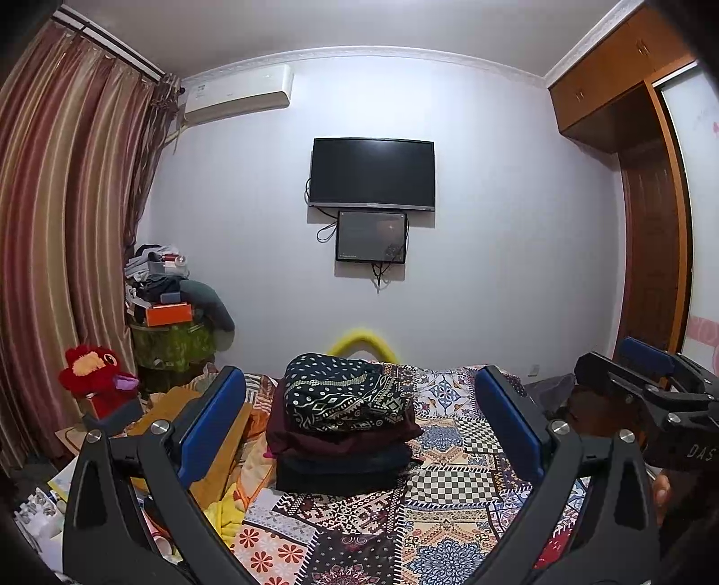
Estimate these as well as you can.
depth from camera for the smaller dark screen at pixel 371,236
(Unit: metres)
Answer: 1.46 metres.
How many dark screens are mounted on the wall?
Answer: There are two dark screens on the wall.
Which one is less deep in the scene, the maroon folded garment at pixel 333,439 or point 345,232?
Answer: The maroon folded garment at pixel 333,439.
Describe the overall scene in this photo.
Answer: This is a bedroom with a bed covered in a colorful patterned cloth, on which a stack of folded fabric sits. Striped curtains hang on the left, wooden cabinets are on the right, and electronics and an air conditioner are mounted on the pale wall. Black gripper arms with blue pads reach in from the bottom of the view.
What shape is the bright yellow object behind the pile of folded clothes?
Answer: A curved arch
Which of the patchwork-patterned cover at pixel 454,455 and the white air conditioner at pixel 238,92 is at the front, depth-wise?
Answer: The patchwork-patterned cover.
